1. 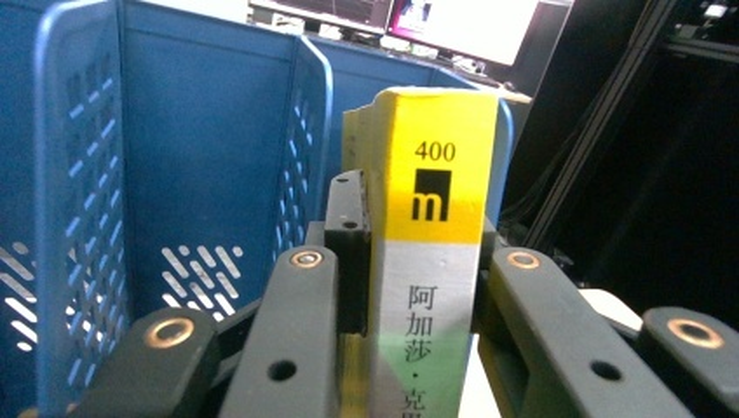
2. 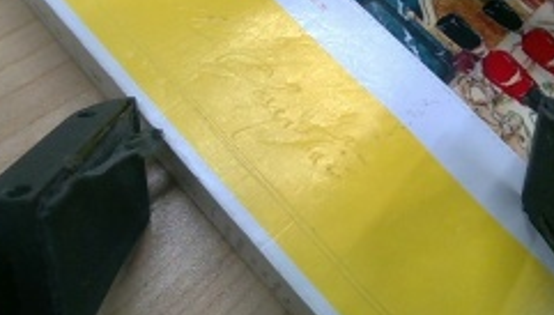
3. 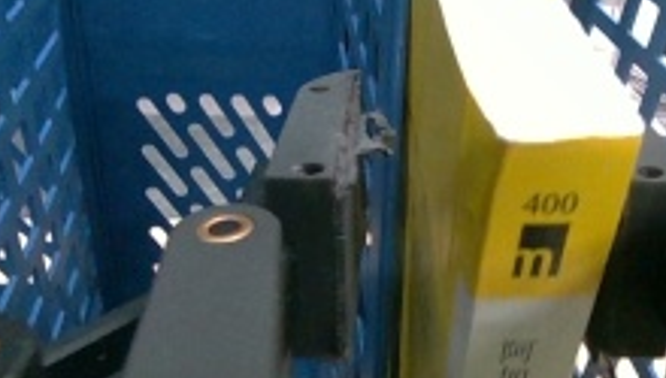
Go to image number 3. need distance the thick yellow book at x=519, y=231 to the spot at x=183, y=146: About 18.5 cm.
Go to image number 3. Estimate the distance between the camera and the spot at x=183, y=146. Maybe 24.3 cm.
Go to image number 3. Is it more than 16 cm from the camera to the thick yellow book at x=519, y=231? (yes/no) no
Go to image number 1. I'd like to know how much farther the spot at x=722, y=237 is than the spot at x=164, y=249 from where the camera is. 89.1 cm behind.
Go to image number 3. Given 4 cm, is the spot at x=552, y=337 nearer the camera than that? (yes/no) no
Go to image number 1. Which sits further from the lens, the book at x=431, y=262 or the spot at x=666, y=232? The spot at x=666, y=232 lies farther out.
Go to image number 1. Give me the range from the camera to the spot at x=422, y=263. I'd estimate 7.5 cm.
